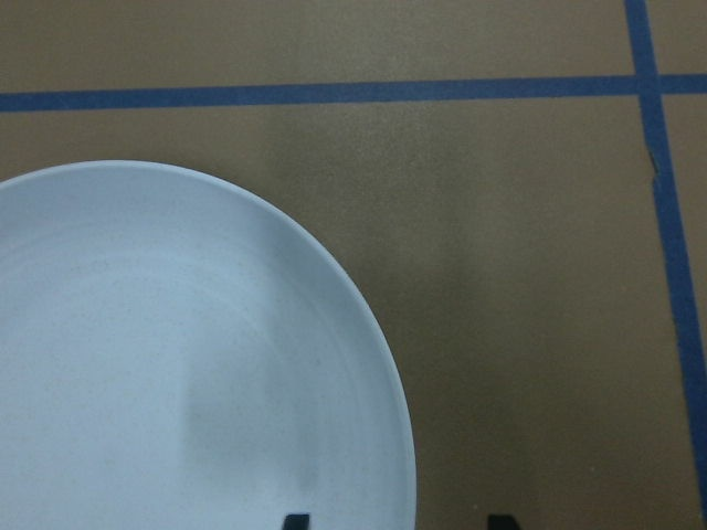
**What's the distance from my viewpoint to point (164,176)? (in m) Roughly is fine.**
Around 0.20 m.

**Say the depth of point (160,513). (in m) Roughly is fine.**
Close to 0.19 m.

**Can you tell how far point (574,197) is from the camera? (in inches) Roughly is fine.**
About 9 in from the camera.

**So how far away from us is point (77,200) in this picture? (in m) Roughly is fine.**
That's 0.20 m.

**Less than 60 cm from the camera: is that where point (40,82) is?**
yes

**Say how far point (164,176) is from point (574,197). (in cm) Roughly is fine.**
I'd say 17 cm.

